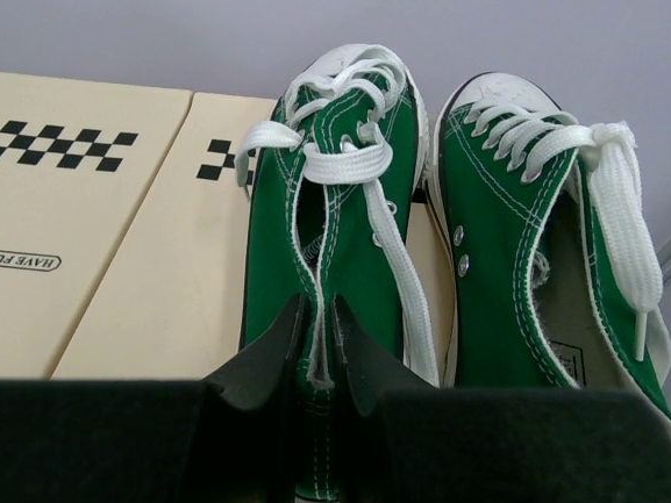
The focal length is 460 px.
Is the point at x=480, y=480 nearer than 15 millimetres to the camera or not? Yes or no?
no
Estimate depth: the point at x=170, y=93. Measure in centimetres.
30.8 centimetres
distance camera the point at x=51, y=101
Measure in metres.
0.294 metres
